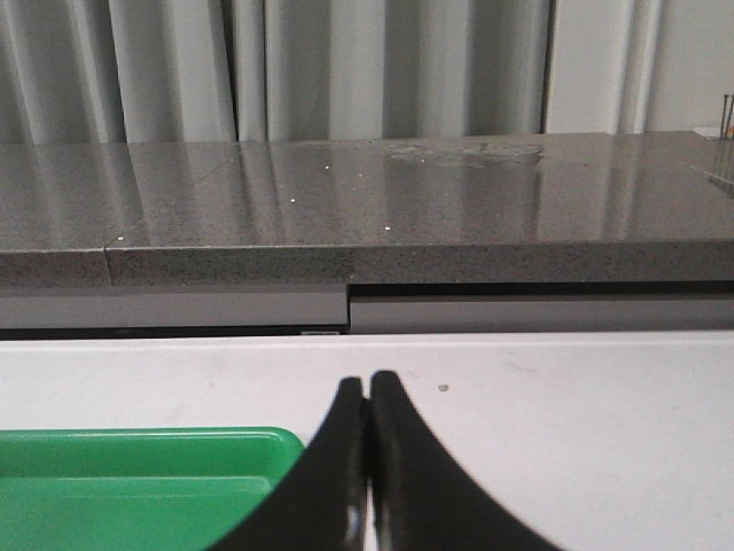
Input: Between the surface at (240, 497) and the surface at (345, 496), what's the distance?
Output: 332 millimetres
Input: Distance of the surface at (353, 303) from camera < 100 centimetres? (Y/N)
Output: Y
